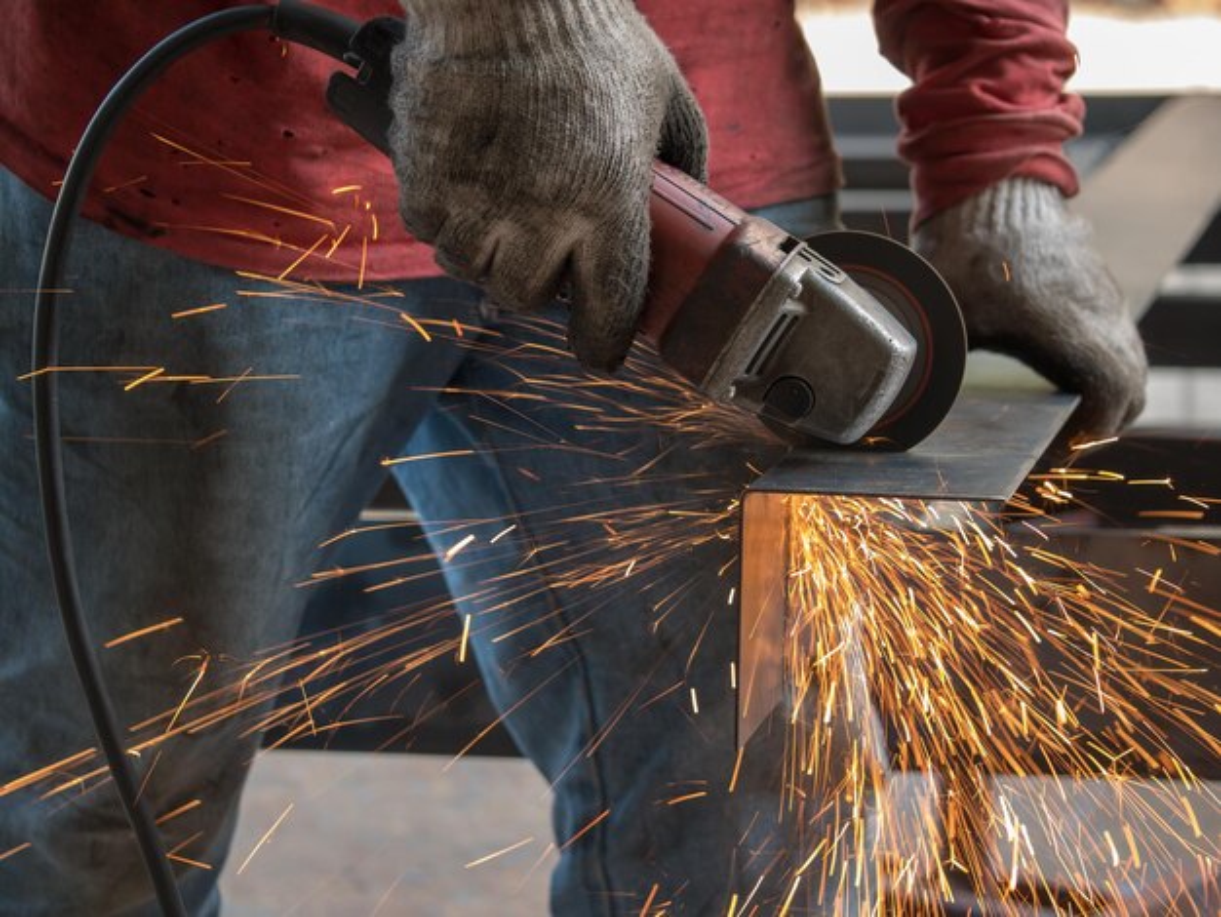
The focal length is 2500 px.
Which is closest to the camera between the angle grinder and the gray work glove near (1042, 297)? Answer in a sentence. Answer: Looking at the angle grinder and the gray work glove near (1042, 297), the camera sits closer to the angle grinder.
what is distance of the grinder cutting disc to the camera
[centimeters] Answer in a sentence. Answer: From the viewpoint of this photo, the grinder cutting disc is 112.1 cm away.
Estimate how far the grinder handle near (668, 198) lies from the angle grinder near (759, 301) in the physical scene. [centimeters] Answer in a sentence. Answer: The Euclidean distance from the angle grinder near (759, 301) to the grinder handle near (668, 198) measures 6.0 cm.
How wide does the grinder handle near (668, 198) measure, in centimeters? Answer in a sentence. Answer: Width-wise, the grinder handle near (668, 198) comes in at 7.0 cm.
